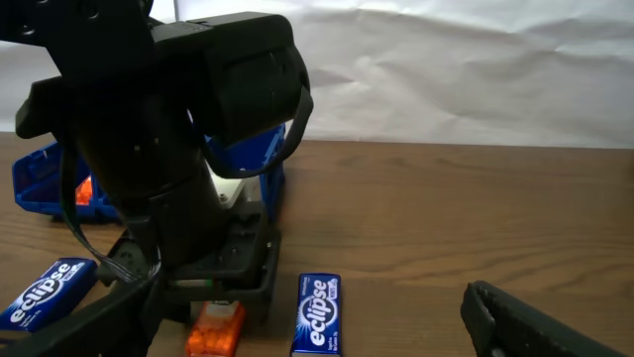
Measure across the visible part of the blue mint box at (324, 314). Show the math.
Actual size: about 3.4 cm
Endpoints: (297, 314), (340, 314)
Size in the image = 340 - 297 = 43 px
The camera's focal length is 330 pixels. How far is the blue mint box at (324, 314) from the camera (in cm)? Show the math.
Depth = focal length * actual size / size in the image = 330 * 3.4 / 43 = 26.1 cm
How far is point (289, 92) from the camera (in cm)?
18.8
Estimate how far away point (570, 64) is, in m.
0.53
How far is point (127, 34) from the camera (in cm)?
13.4
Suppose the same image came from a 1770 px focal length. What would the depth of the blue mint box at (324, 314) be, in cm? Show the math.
Depth = focal length * actual size / size in the image = 1770 * 3.4 / 43 = 140.0 cm
